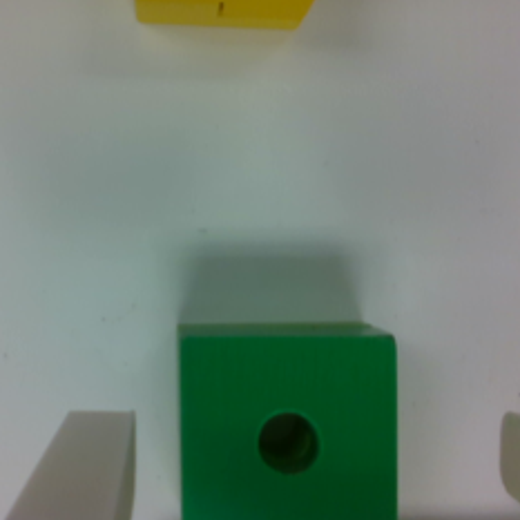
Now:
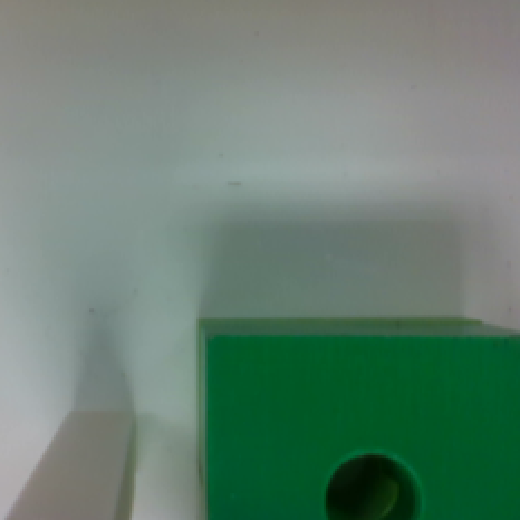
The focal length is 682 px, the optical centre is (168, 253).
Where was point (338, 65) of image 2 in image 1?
[273, 148]
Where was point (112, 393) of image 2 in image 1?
[118, 377]
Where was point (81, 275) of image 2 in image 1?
[96, 295]
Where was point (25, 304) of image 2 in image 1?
[57, 315]
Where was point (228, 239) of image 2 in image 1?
[198, 269]
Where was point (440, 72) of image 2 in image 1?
[344, 152]
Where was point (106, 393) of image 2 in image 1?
[113, 377]
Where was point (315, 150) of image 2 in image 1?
[258, 207]
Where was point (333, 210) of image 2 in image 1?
[271, 248]
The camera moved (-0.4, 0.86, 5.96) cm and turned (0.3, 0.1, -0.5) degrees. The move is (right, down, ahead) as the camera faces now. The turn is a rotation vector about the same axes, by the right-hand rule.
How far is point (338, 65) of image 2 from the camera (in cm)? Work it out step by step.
Match in image 1: (273, 148)
Lens distortion: small
With the camera's turn undone = (273, 148) rotated by (-0.3, -0.1, 0.5) degrees = (273, 153)
Shift in y = 153 − 65 = 88 px
Pixels from centre = 153 − 253 = -100 px
Depth = (focal length × move down − pixels from centre × move ahead) ÷ shift = (682 × 0.86 − (-100) × 5.96) ÷ 88 = (586.52 − (-596)) ÷ 88 = 1182.52 ÷ 88 = 13.4 cm
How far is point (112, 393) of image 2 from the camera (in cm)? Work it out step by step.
Match in image 1: (118, 377)
Lens distortion: small
With the camera's turn undone = (118, 377) rotated by (-0.3, -0.1, 0.5) degrees = (116, 380)
Shift in y = 380 − 393 = -13 px
Pixels from centre = 380 − 253 = 127 px
Depth = (focal length × move down − pixels from centre × move ahead) ÷ shift = (682 × 0.86 − 127 × 5.96) ÷ (-13) = (586.52 − 756.92) ÷ (-13) = -170.4 ÷ (-13) = 13.1 cm
